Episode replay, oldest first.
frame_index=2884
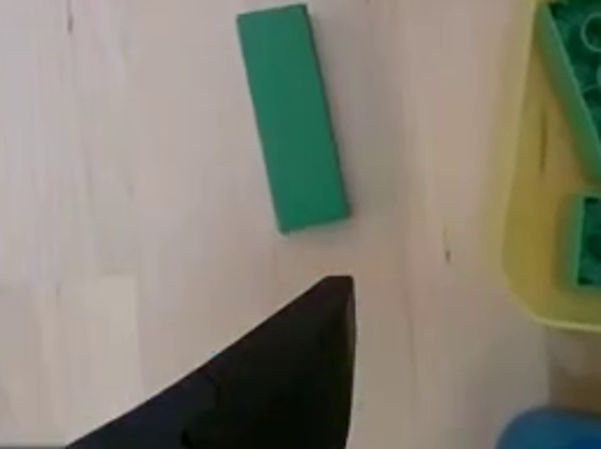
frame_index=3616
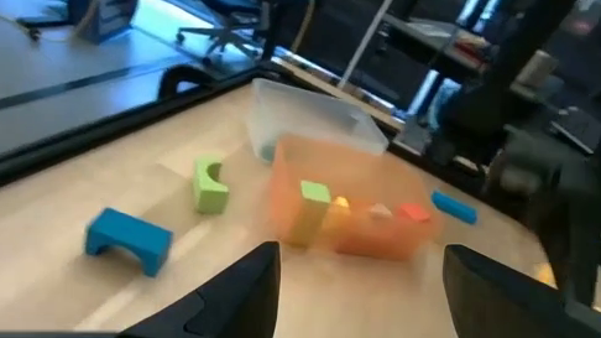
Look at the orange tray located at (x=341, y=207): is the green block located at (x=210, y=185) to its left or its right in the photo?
left

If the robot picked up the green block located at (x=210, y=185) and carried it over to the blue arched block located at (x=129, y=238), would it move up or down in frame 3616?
down

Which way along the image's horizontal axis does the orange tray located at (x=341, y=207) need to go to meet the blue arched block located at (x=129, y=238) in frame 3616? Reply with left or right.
left

